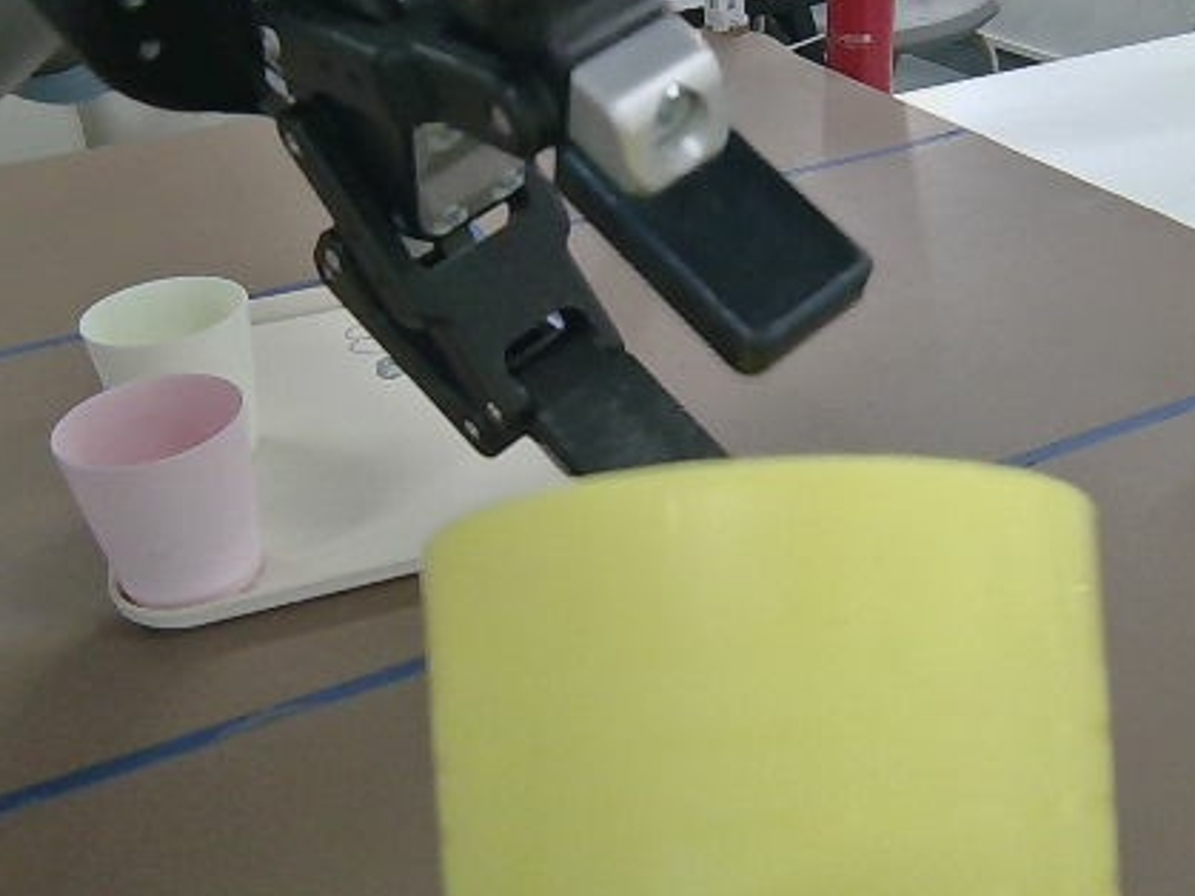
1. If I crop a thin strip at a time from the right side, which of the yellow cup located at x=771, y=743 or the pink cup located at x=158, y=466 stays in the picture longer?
The pink cup.
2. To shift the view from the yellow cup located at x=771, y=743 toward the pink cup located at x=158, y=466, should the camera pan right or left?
Left.
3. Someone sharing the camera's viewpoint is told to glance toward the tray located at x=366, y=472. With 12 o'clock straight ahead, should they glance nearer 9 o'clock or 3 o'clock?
9 o'clock.
